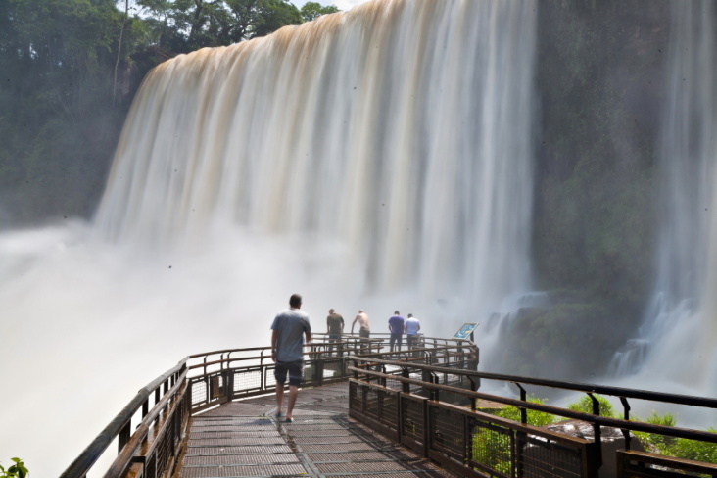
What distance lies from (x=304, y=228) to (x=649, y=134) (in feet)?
52.2

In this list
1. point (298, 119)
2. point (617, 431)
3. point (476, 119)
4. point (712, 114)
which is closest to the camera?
point (617, 431)

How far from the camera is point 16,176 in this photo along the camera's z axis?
48.4m

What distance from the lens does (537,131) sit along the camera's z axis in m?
28.4

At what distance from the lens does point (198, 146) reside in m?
37.5

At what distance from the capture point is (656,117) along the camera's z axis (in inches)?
1008

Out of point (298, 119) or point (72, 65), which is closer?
point (298, 119)

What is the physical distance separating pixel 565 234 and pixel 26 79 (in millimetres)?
43238

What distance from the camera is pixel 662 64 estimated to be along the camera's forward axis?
2517cm

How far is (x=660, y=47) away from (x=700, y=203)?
6712 millimetres

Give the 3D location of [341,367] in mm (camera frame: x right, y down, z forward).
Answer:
(-418, 3139, 15922)

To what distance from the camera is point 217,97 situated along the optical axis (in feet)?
123

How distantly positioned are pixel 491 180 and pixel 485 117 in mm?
2641

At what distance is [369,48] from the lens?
30141mm

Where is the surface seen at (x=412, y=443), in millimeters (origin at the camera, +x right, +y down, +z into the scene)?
(604, 2267, 7254)

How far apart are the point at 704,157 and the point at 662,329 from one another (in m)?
6.29

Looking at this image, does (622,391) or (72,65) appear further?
(72,65)

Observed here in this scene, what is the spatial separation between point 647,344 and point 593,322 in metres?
2.48

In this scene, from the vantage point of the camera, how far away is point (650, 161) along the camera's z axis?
25.7m

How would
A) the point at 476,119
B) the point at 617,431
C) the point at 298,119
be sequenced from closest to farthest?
the point at 617,431 < the point at 476,119 < the point at 298,119

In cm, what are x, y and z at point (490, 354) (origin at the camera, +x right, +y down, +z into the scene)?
(477, 417, 2367)

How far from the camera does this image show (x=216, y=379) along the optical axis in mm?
11828

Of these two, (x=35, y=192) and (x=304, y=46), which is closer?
(x=304, y=46)
